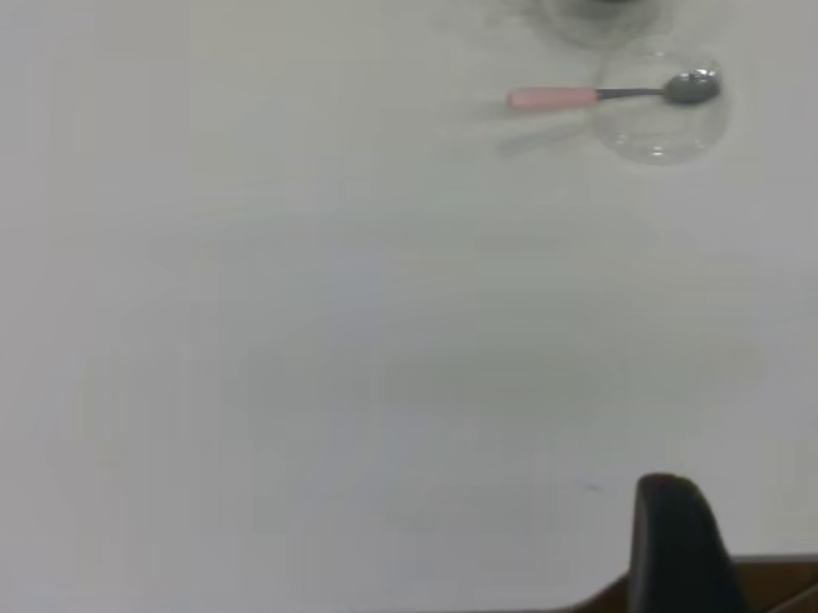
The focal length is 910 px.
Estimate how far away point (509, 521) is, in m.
0.467
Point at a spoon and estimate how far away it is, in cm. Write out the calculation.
Location: (698, 86)
Edge pixels: (509, 93), (720, 86)
Size in pixels = √((720 − 509)² + (93 − 86)²) = 211 px
Real size ≈ 13.3 cm
Depth = focal length × real size / size in pixels = 910 × 13.3 / 211 = 57.4 cm
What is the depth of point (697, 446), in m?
0.483
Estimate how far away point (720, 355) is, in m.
0.504
